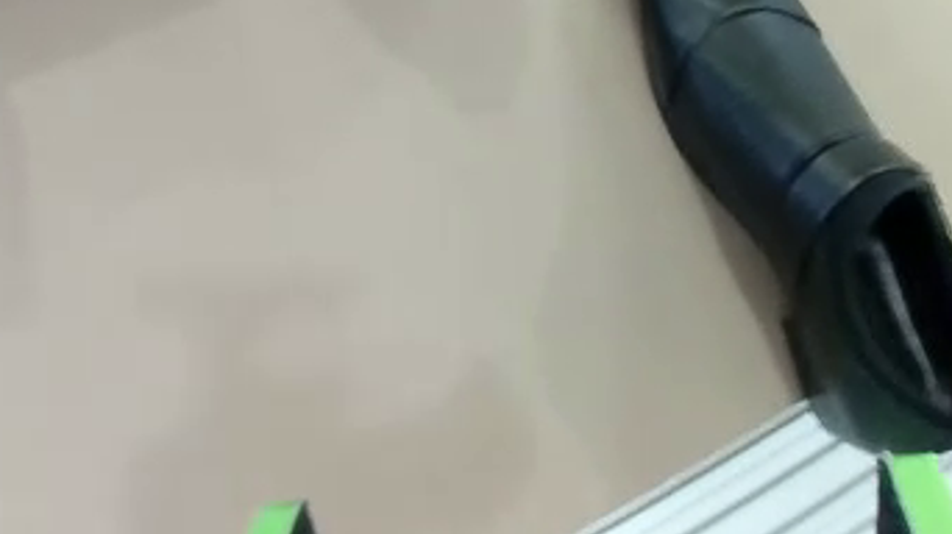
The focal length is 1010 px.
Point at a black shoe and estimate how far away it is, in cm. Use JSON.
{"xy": [894, 343], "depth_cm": 40.4}
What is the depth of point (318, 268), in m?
0.416
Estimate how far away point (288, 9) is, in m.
0.422
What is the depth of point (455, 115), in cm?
43.9
